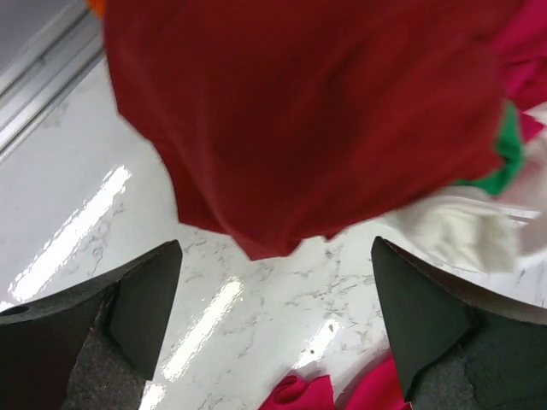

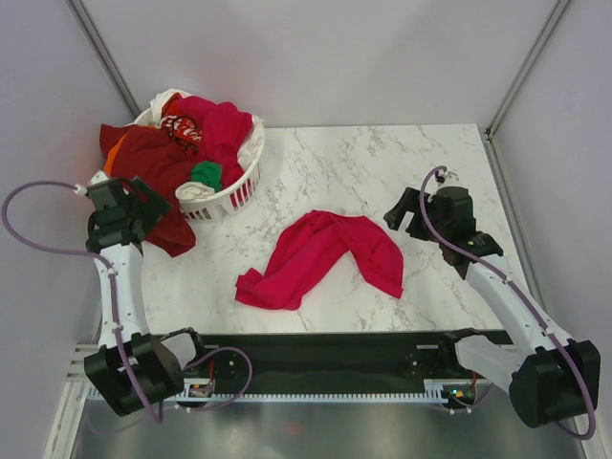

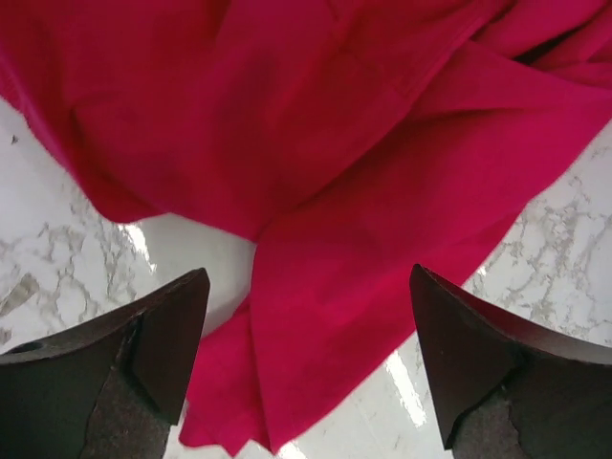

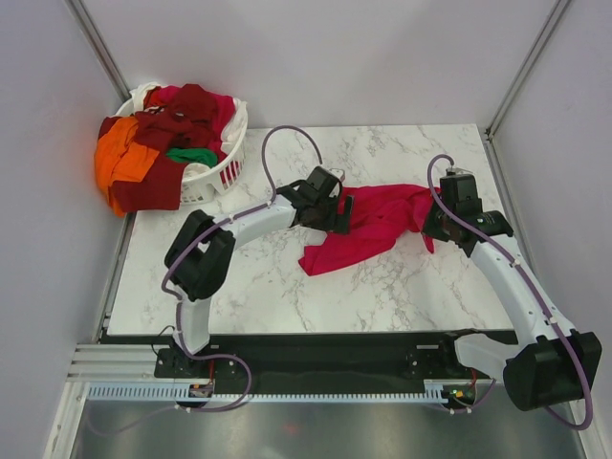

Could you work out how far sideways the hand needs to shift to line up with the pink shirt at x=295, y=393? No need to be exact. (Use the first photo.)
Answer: The TCP must translate sideways to align with the pink shirt at x=295, y=393, by 20 mm to the right.
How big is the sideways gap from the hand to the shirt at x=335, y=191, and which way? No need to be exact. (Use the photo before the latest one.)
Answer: The left/right gap between the gripper fingers and the shirt at x=335, y=191 measures 13 mm to the right.
